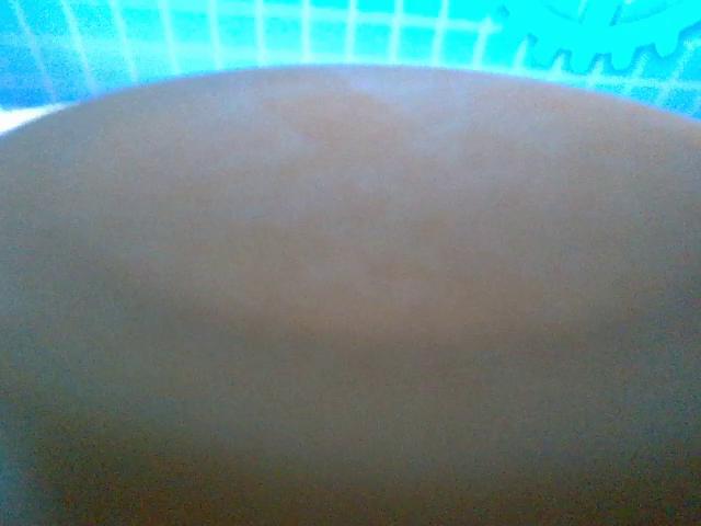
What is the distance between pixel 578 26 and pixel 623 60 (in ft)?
0.19

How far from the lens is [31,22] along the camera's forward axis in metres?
0.34

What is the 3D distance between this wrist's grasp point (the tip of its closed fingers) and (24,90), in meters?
0.45

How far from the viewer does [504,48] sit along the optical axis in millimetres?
366

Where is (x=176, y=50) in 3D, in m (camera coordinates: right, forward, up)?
(-0.148, 0.359, 0.180)

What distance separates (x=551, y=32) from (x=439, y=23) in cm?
9.7

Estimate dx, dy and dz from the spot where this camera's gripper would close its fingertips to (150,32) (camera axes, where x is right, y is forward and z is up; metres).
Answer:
(-0.167, 0.256, 0.224)

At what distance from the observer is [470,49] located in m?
0.37

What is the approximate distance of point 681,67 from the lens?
1.249 feet

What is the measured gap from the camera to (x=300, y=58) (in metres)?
0.36

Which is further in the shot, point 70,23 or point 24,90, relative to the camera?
point 24,90

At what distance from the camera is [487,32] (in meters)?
0.36

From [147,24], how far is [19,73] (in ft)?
0.42

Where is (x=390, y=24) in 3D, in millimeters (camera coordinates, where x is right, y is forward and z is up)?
(33, 351, 197)

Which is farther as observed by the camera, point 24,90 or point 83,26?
point 24,90

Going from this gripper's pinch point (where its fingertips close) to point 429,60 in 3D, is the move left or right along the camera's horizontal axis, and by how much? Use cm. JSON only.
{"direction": "right", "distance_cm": 6.8}

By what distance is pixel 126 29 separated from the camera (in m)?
0.35

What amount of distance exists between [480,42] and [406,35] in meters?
0.06

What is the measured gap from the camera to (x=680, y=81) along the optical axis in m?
0.39

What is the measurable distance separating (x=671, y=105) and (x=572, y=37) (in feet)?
0.44

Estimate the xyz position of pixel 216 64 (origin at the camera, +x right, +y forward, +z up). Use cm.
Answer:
(-11.7, 36.8, 17.2)

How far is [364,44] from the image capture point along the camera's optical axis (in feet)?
1.18

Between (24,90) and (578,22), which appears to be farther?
(24,90)

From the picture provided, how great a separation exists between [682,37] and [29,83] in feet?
1.88
